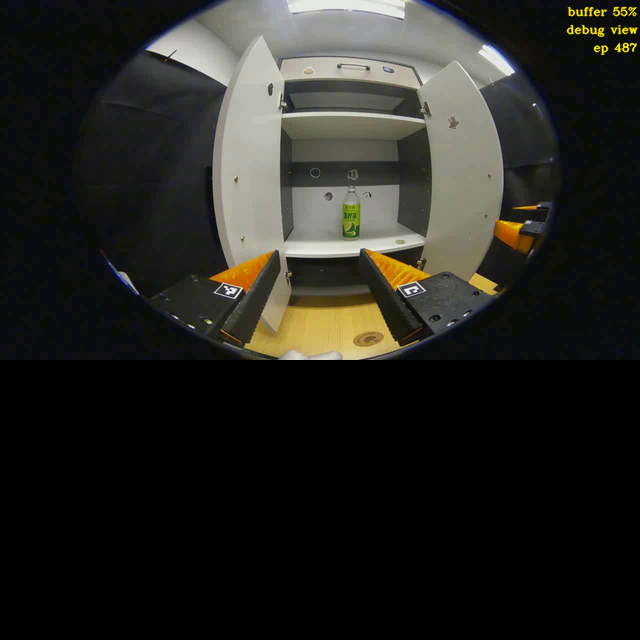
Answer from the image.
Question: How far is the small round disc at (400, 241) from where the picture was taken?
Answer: It's 0.50 metres away.

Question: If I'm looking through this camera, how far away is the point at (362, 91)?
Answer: About 0.50 metres.

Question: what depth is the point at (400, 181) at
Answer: Looks like 0.71 metres.

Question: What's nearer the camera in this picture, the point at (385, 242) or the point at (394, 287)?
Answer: The point at (394, 287), it seems.

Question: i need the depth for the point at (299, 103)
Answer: Its depth is about 0.61 metres.

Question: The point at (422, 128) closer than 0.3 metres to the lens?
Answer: No.

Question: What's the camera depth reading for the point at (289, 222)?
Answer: 0.63 metres, roughly.

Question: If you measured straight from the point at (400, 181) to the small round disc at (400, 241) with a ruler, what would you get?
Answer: roughly 0.34 metres

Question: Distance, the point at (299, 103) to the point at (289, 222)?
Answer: Roughly 0.57 metres in a straight line.

